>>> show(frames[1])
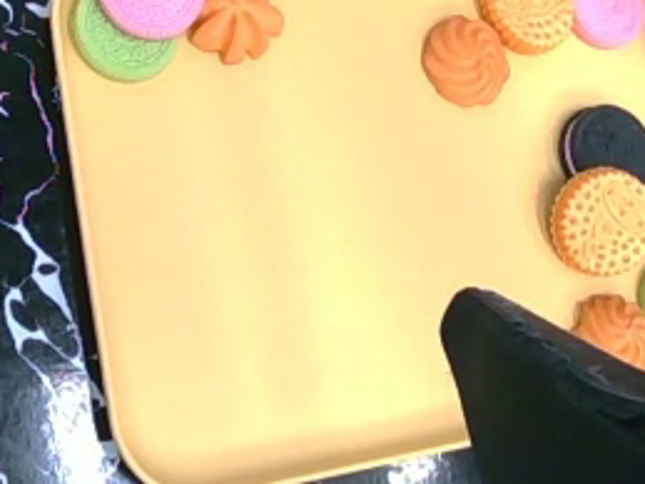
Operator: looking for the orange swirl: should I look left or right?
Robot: right
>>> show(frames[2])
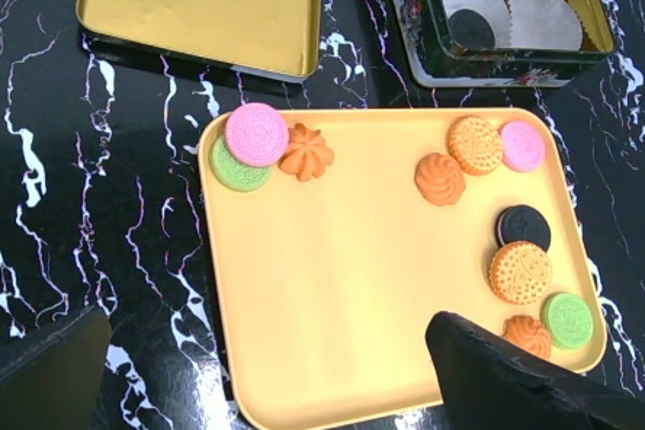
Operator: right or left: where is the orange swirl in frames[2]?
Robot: right
